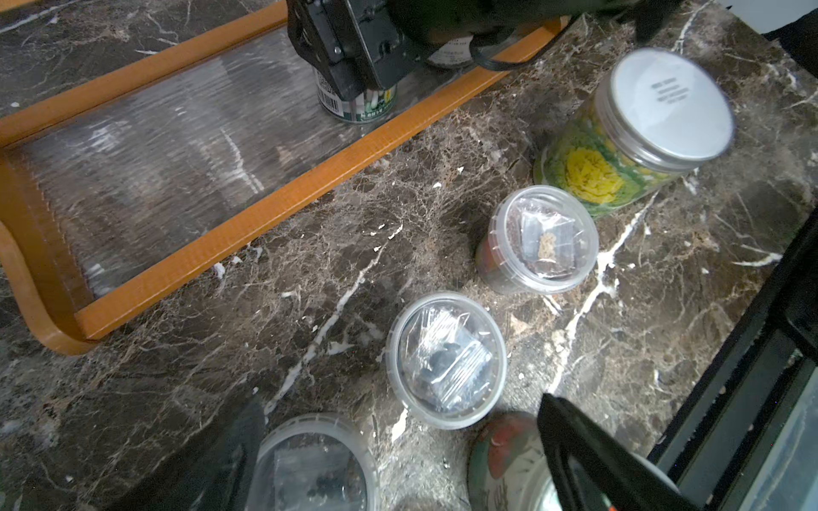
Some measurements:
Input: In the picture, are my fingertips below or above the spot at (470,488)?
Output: above
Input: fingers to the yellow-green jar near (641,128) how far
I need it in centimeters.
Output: about 20.8 cm
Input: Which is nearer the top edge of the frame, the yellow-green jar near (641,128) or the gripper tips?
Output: the yellow-green jar near (641,128)
